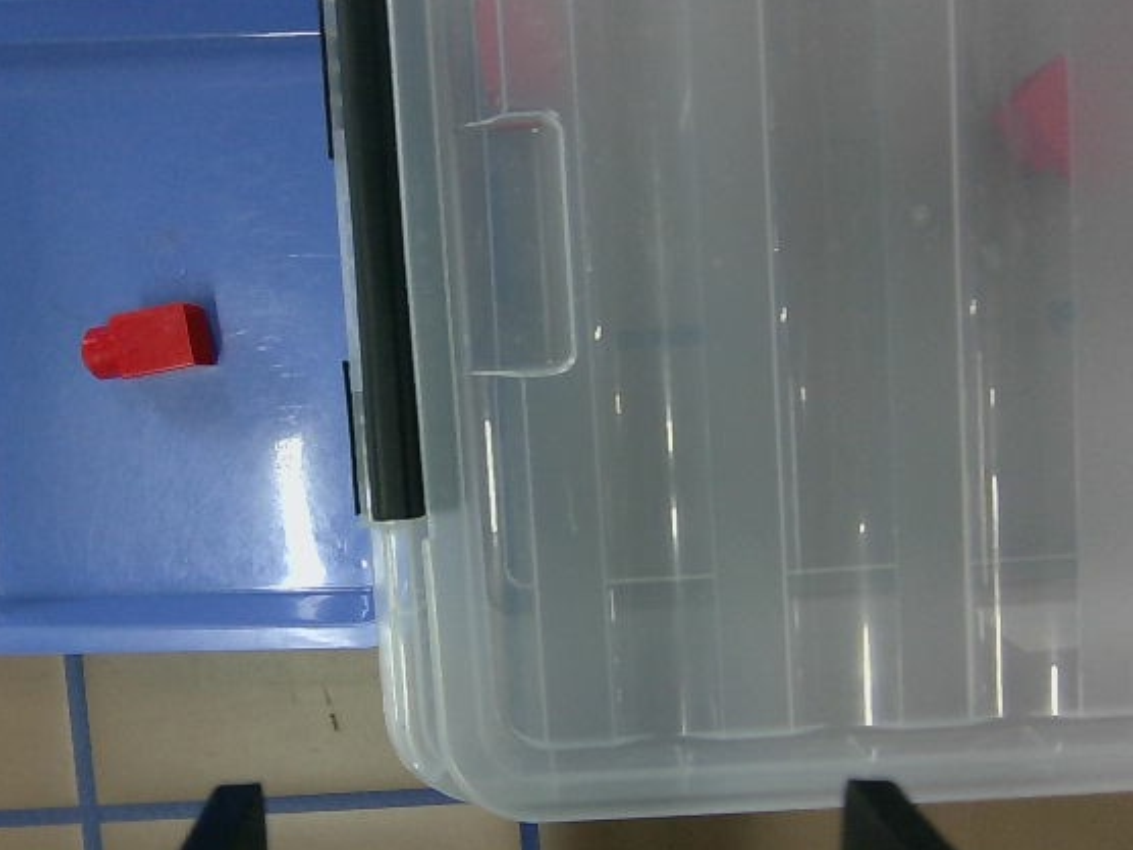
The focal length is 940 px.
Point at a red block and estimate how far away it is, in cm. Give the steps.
Pixel: (166, 337)
Opposite edges: (81, 353), (210, 331)
Size in pixels = sqrt((210 - 81)**2 + (353 - 331)**2) = 131 px
Actual size ~ 6.2 cm
Distance from the camera = focal length * actual size / size in pixels = 940 * 6.2 / 131 = 44.5 cm
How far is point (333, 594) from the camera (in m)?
0.496
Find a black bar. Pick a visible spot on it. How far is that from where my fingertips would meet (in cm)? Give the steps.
Where the fingertips would meet: at (559, 791), depth ~ 16.0 cm
Black bar: at (392, 439), depth ~ 31.1 cm
Ahead = object depth - fingertip depth = 31.1 - 16.0 = 15.1 cm
Right of the fingertips ~ -4.4 cm
Down from the fingertips ~ -6.1 cm
Straight-line distance = sqrt(ahead**2 + right**2 + down**2) = sqrt(15.1**2 + (-4.4)**2 + (-6.1)**2) = 16.9 cm
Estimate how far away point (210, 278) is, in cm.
48.3
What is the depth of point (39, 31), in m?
0.464
